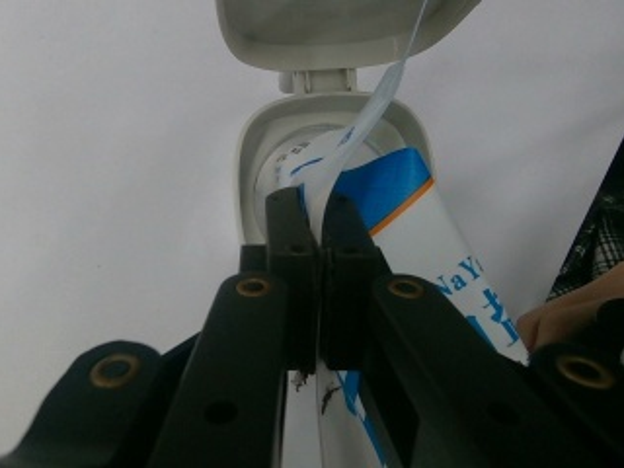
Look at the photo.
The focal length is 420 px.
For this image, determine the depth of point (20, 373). 9.1 in
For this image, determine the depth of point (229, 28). 5.1 in
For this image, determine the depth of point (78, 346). 9.3 in
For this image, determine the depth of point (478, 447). 1.9 in
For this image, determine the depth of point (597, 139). 11.3 in
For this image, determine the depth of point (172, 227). 9.7 in
